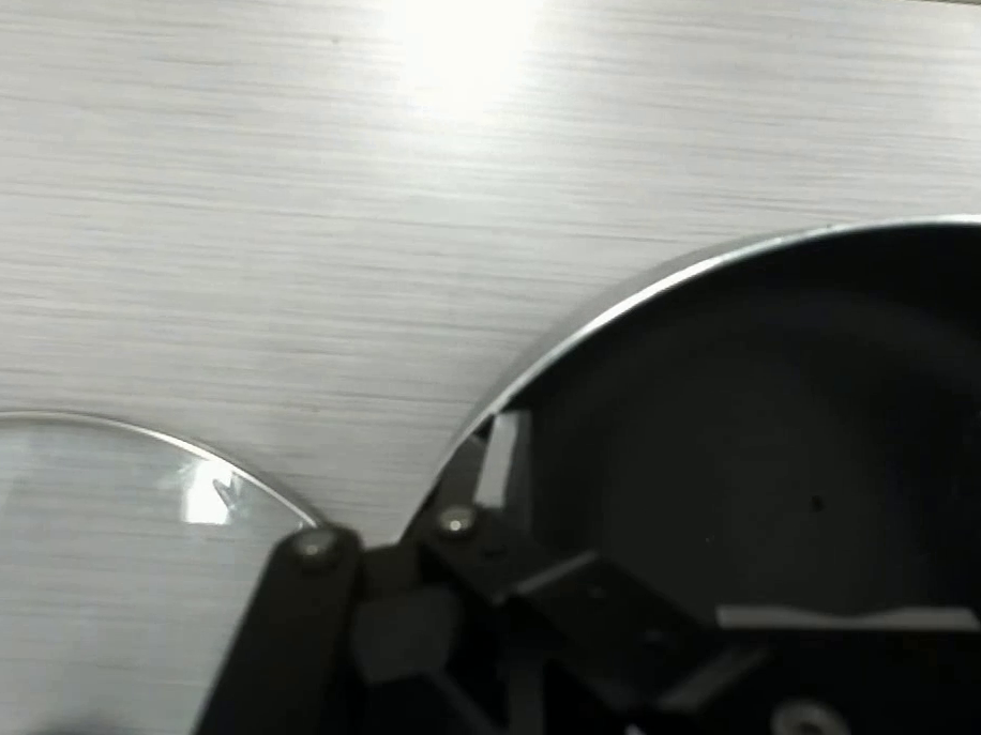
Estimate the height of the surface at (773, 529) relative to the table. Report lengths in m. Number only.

0.049

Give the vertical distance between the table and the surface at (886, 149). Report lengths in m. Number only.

0.000

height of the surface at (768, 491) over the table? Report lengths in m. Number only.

0.049

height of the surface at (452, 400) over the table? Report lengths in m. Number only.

0.000

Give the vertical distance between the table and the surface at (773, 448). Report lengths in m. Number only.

0.049

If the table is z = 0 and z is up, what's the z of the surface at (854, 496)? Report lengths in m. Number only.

0.049

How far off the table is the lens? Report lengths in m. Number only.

0.261

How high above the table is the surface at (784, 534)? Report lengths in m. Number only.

0.049

